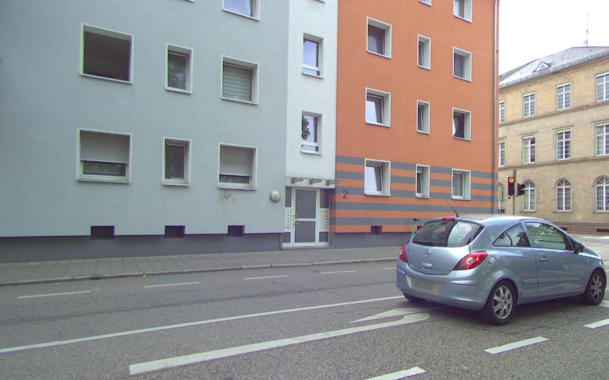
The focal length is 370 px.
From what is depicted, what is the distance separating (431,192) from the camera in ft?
53.9

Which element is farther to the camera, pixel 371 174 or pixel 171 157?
pixel 371 174

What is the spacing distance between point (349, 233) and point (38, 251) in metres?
9.78

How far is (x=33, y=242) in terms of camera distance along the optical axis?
9.91 m

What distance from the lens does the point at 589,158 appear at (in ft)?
95.7

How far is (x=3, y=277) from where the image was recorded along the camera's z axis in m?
7.77

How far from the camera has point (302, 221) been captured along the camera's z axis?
1380cm

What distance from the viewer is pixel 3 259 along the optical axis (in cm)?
953

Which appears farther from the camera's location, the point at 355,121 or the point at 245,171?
the point at 355,121

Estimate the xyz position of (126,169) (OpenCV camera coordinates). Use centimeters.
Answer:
(-506, -57, 1091)

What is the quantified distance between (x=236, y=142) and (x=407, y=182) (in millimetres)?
7562

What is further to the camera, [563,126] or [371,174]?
[563,126]

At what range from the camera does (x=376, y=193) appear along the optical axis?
15.0 meters

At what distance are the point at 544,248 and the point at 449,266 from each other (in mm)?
1691

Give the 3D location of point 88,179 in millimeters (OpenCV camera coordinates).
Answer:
(-5843, -276, 10402)

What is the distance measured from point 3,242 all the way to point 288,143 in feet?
27.3

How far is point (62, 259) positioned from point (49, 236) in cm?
74

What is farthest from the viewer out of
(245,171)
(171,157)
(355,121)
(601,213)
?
(601,213)

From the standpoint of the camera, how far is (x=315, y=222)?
14.1m

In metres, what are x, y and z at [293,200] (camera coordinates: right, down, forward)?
(-0.40, 0.38, 13.72)

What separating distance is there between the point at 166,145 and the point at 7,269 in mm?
4991

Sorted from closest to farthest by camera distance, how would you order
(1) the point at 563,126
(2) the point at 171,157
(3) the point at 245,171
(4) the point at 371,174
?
(2) the point at 171,157, (3) the point at 245,171, (4) the point at 371,174, (1) the point at 563,126

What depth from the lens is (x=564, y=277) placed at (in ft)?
18.1
